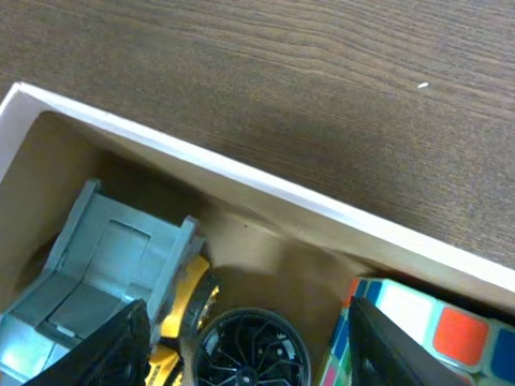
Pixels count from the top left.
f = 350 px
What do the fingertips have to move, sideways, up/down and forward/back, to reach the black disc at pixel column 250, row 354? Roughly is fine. 0.00 metres to the right, 0.06 metres down, 0.04 metres forward
